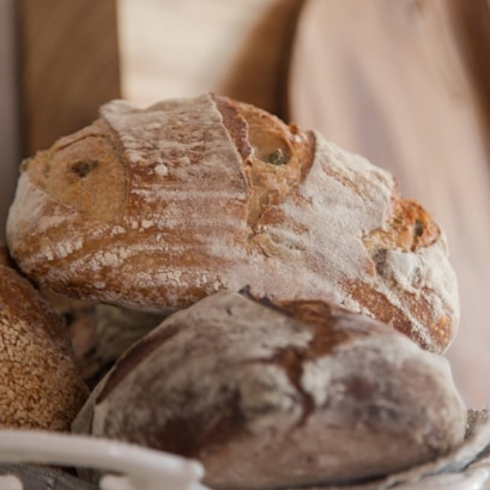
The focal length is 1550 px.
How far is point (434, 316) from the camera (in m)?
0.69
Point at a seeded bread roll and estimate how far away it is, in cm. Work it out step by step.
Pixel: (227, 218)
Opposite edges: (18, 182), (446, 254)
Size in pixels = sqrt((446 - 18)^2 + (254 - 182)^2) = 434 px
True size: about 18.7 cm
Depth = focal length * true size / size in pixels = 1550 * 18.7 / 434 = 66.8 cm
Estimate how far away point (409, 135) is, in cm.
96.0
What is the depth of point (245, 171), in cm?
66.9
